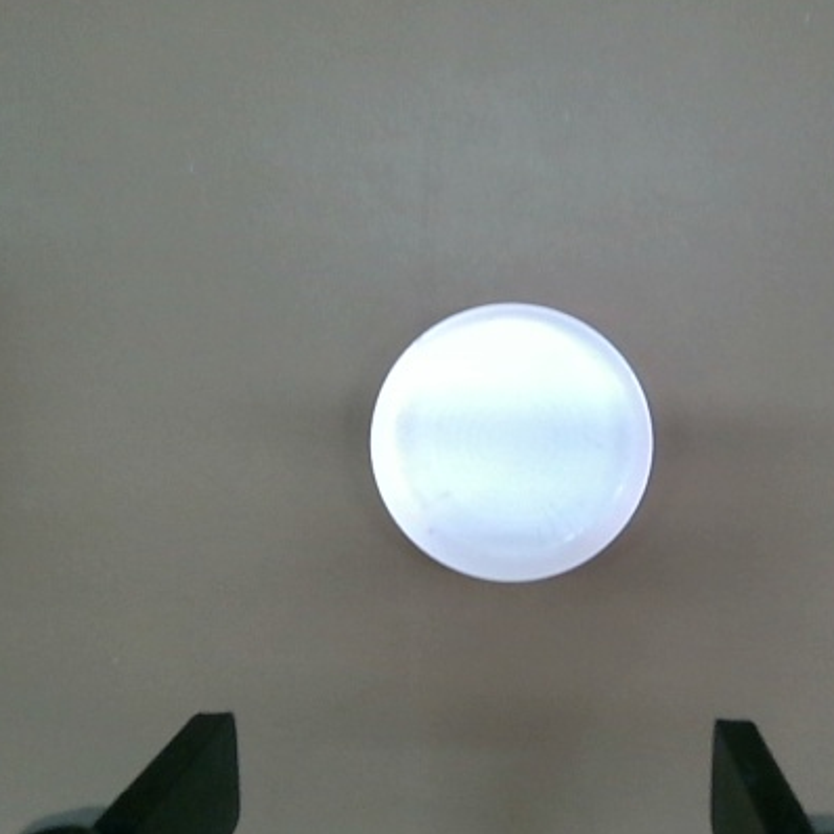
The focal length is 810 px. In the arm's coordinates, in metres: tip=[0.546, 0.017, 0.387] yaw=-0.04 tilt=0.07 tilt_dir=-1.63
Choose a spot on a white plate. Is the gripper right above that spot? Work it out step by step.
White plate: at (510, 420)
Where the gripper would land: (514, 427)
Offset right in the image: about -0.002 m
Offset up in the image: about 0.006 m
Image right, in the arm's axes = (cos(yaw), sin(yaw)) = (cos(-0.04), sin(-0.04)) = (0.999, -0.040)
Image up, in the arm's axes = (-sin(yaw), cos(yaw)) = (0.040, 0.999)
Move = offset right * image right + offset up * image up = -0.002 * (0.999, -0.040) + 0.006 * (0.040, 0.999) = (-0.002, 0.006) m
Goal = tip + move = (0.546, 0.017) + (-0.002, 0.006) = (0.544, 0.023) m
Length of the move = sqrt((-0.002)^2 + 0.006^2) = 0.006 m
Lined up (within 0.02 m)? 0.006 < 0.02, so yes
